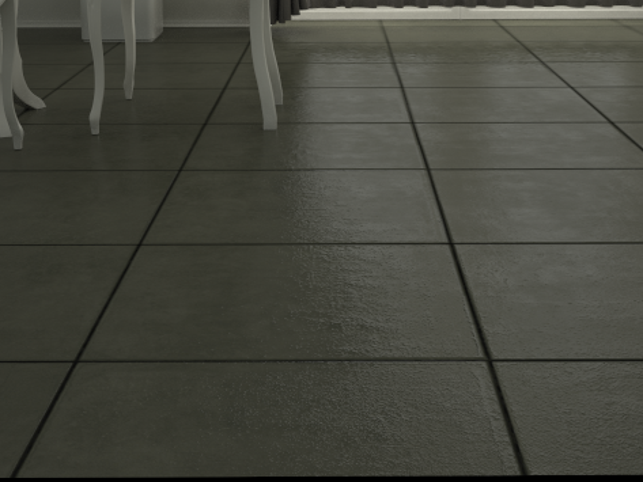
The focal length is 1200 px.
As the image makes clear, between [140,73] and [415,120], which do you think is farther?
[140,73]

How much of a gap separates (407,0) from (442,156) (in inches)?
113

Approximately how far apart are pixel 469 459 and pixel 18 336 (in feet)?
2.56

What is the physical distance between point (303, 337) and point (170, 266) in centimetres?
43

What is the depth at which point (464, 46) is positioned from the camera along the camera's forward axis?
5.12m

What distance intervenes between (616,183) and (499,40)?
2.61 meters

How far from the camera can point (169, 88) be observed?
13.6 feet

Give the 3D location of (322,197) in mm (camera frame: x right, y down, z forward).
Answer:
(3, -98, 2732)

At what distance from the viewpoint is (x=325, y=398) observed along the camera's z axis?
171 cm

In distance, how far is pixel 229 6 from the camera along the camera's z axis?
5861 millimetres

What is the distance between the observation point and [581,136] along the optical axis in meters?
3.34

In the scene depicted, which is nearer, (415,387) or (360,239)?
(415,387)

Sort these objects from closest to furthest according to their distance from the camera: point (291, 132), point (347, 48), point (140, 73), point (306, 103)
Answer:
point (291, 132) → point (306, 103) → point (140, 73) → point (347, 48)

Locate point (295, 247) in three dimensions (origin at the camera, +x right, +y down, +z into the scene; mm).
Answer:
(-50, 12, 2372)

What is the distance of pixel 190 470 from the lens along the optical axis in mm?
1518

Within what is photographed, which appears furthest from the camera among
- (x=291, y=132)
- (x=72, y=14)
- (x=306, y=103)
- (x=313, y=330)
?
(x=72, y=14)

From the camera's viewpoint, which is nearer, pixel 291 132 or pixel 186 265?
pixel 186 265

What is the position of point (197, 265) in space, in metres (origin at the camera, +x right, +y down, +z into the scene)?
(-0.23, 0.04, 2.27)

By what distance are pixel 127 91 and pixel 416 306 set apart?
211 cm

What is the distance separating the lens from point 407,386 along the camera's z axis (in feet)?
5.74

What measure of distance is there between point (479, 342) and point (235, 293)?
45 centimetres

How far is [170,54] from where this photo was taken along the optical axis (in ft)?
16.2

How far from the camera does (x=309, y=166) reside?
3.02 metres
